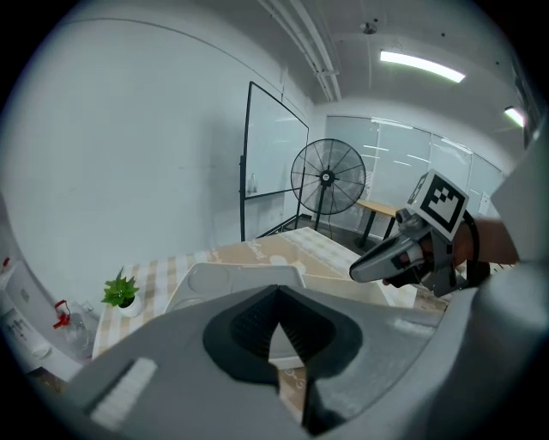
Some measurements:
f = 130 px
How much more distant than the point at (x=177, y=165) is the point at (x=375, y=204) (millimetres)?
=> Roughly 1192 mm farther from the camera.
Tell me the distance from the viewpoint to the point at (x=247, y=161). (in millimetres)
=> It's about 876 mm away.
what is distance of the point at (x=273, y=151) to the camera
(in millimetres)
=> Around 1084 mm.
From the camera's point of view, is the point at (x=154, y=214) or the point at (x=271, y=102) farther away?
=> The point at (x=271, y=102) is further away.
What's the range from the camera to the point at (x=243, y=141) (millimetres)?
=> 1111 mm.
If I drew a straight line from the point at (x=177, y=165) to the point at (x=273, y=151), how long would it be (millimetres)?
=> Somewhere around 778 mm.
